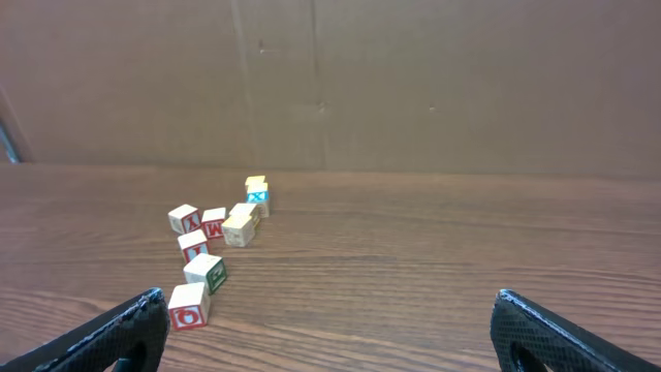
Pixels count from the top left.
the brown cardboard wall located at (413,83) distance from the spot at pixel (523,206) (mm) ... 250
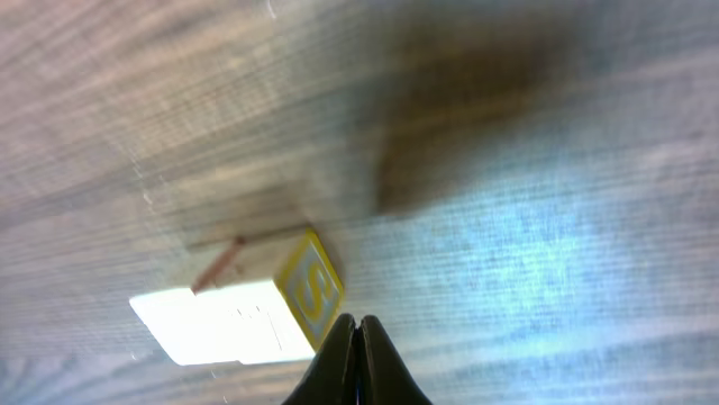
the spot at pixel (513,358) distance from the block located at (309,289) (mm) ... 75
